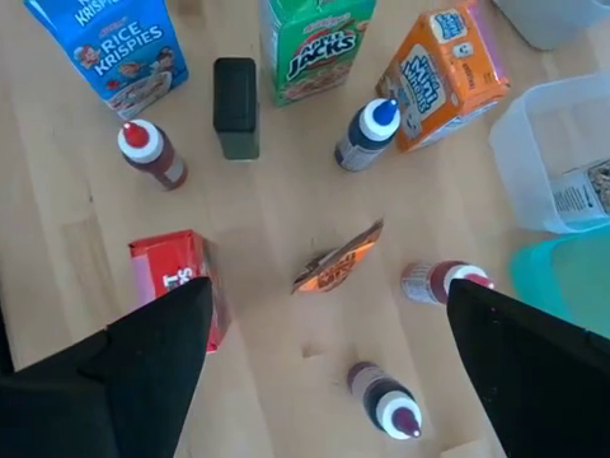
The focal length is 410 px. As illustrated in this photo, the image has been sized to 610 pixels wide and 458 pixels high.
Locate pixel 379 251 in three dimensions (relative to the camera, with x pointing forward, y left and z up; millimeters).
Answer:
(385, -69, -20)

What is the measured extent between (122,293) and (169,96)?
0.603 ft

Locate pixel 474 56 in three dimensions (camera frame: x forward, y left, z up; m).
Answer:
(0.277, -0.114, 0.115)

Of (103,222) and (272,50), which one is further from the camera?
(103,222)

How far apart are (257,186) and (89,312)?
183 millimetres

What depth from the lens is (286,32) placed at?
27.7cm

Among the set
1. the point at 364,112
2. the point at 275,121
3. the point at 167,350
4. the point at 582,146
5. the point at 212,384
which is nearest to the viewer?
the point at 167,350

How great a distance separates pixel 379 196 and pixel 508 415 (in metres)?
0.32

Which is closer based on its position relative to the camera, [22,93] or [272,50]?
[272,50]

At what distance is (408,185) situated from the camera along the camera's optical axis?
0.40 m

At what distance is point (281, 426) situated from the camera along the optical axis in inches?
14.13

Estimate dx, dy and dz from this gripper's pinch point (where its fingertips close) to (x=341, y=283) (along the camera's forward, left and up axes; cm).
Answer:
(26.4, -2.4, -3.1)

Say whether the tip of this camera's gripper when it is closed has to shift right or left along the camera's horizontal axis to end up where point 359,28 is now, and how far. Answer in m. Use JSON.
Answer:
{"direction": "right", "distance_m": 0.033}

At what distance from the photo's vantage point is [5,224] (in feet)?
1.16

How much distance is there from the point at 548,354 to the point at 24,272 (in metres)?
0.40

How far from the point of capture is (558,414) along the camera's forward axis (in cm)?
7.0

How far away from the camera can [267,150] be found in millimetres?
384

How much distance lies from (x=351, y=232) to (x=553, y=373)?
1.032 feet

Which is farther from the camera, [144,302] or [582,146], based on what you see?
[582,146]

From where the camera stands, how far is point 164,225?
0.37 m

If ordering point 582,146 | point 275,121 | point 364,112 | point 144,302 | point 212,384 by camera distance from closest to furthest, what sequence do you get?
point 144,302, point 364,112, point 212,384, point 275,121, point 582,146

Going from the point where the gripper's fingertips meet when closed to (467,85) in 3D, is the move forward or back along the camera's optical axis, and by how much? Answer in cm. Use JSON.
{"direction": "forward", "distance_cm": 16.7}

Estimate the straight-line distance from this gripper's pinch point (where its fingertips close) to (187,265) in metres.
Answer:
0.15

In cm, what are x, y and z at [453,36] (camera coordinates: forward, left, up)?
(27.8, -9.9, 13.0)

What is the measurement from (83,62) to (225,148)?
0.382 feet

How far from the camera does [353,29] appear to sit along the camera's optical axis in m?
0.31

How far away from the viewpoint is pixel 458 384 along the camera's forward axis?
379 mm
